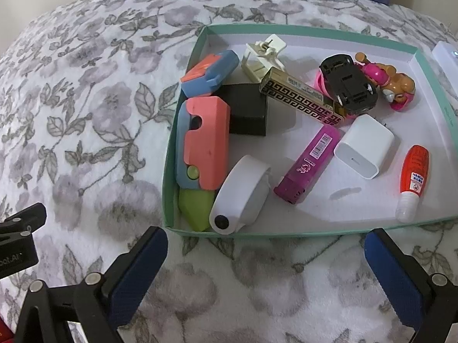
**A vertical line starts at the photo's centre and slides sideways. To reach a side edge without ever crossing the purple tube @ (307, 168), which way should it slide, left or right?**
left

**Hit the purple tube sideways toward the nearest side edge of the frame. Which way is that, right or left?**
right

